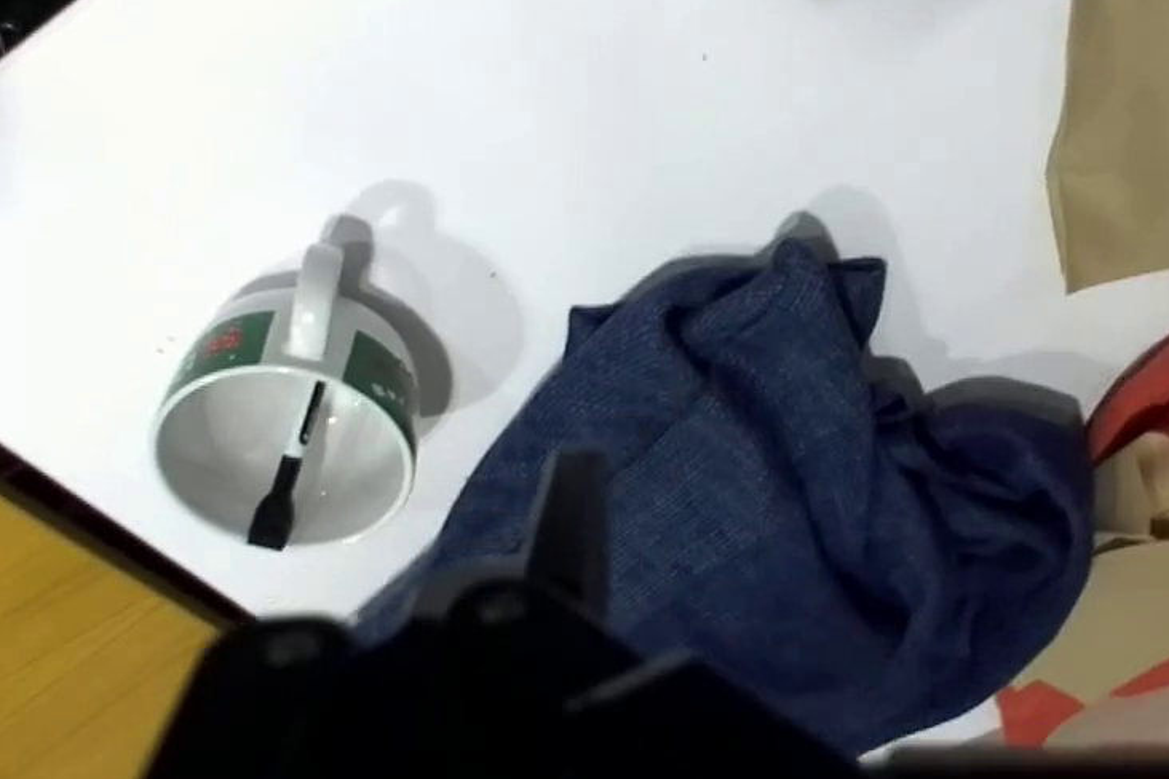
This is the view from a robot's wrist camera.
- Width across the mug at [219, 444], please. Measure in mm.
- The breadth of the mug at [219, 444] is about 127 mm.
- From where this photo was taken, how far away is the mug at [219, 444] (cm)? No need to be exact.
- From the lens, the mug at [219, 444] is about 60 cm away.
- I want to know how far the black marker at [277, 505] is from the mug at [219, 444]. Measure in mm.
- The segment joining the black marker at [277, 505] and the mug at [219, 444] has a length of 43 mm.
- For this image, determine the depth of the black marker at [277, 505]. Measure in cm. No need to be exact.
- From where the picture was taken, the black marker at [277, 505] is about 60 cm away.
